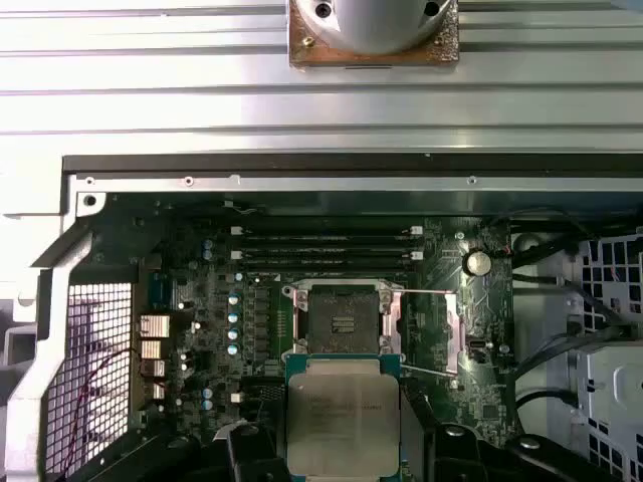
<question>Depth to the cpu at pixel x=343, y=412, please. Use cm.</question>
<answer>about 15.3 cm</answer>
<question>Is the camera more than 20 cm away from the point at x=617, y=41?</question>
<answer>yes</answer>
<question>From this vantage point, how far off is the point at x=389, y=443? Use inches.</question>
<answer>about 5.9 in</answer>
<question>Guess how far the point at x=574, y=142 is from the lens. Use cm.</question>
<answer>about 35.6 cm</answer>
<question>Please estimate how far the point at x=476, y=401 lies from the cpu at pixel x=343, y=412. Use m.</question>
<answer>about 0.224 m</answer>
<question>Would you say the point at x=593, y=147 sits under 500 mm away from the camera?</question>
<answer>yes</answer>
